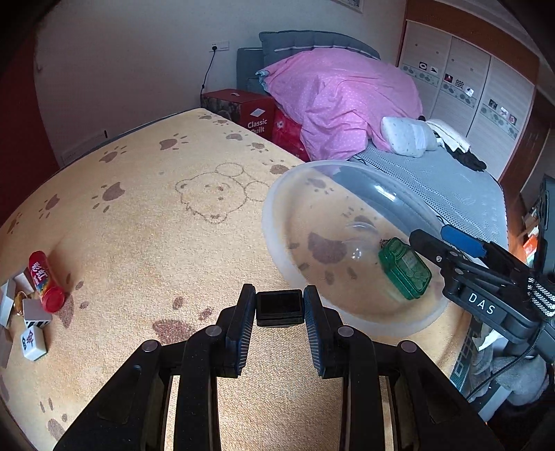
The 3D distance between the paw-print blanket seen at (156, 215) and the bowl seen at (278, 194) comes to 0.143 metres.
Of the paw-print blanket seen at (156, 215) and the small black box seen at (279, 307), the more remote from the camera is the paw-print blanket.
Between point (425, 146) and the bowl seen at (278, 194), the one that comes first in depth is the bowl seen at (278, 194).
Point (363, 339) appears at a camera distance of 0.072 metres.
